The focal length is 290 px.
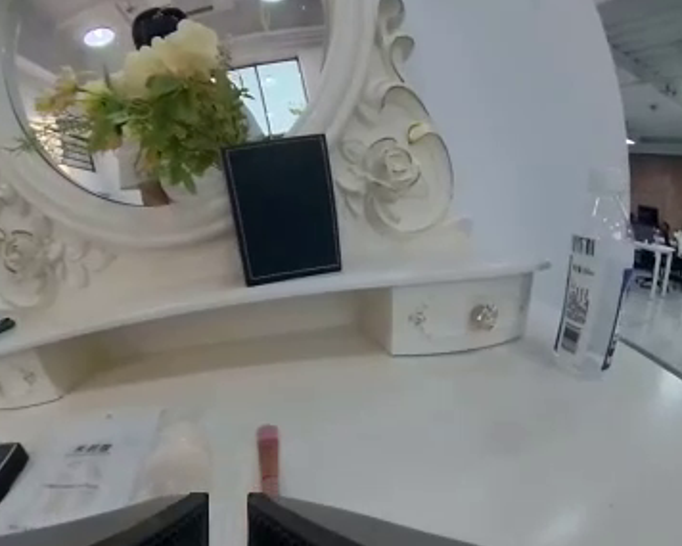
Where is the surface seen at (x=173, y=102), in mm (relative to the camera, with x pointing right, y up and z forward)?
(-126, 153, 212)

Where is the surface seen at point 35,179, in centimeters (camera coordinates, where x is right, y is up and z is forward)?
(-35.4, 15.0, 23.6)

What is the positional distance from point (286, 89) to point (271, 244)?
0.217 m

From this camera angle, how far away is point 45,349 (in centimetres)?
20.1

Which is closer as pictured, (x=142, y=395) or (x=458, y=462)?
(x=458, y=462)

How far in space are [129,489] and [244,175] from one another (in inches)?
9.91

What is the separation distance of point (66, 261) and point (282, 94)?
349mm

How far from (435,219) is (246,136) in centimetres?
24.7

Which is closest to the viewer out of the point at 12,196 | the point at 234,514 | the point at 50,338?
the point at 234,514

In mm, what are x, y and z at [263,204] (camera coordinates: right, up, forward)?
(-61, 59, 239)

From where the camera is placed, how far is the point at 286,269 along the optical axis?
0.834 ft

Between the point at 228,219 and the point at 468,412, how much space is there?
298mm

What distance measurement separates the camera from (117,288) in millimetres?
302

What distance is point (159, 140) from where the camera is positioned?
0.235m

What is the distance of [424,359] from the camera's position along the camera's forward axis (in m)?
0.290

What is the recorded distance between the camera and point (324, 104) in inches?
13.06

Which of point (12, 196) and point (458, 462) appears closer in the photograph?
point (458, 462)

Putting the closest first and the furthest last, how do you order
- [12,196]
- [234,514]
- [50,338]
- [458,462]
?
1. [234,514]
2. [458,462]
3. [50,338]
4. [12,196]

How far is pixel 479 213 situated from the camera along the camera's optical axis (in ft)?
1.371

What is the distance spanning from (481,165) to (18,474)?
2.024 ft

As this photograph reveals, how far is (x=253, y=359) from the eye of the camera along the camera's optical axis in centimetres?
29.9

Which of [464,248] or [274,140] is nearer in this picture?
[274,140]

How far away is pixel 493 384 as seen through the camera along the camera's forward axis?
0.794ft
